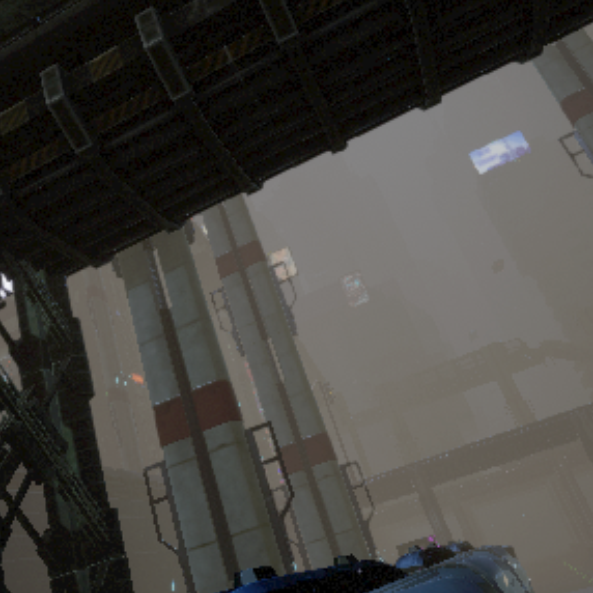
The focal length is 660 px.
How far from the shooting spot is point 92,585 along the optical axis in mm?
8634

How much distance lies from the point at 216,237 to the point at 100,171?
2266 centimetres

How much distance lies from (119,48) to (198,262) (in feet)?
207

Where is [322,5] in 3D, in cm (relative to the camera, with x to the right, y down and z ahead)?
(22, -313, 717)

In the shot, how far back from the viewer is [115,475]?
3657 cm

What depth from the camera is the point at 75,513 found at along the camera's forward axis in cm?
901

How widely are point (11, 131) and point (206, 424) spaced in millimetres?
10408

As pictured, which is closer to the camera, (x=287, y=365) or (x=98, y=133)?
(x=98, y=133)

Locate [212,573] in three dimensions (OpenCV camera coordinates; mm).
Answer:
(-2063, 6405, 15418)

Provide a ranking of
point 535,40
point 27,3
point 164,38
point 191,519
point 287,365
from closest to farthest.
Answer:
point 164,38 → point 27,3 → point 535,40 → point 191,519 → point 287,365

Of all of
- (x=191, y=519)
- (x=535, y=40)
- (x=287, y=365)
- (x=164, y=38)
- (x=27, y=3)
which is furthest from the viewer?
(x=287, y=365)

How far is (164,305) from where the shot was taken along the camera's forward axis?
18.0 meters

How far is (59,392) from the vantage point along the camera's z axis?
31.8 ft

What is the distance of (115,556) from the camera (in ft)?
28.8

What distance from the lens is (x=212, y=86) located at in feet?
24.7

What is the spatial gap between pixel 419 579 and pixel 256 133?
12.8 m

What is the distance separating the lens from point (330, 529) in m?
25.2

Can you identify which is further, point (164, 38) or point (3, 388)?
point (3, 388)

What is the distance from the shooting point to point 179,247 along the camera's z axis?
1841cm

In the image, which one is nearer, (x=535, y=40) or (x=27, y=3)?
(x=27, y=3)

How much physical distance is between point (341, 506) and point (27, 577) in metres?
12.9

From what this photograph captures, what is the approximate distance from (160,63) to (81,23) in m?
1.21

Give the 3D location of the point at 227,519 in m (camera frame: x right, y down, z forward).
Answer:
(-1.76, 5.24, 15.71)
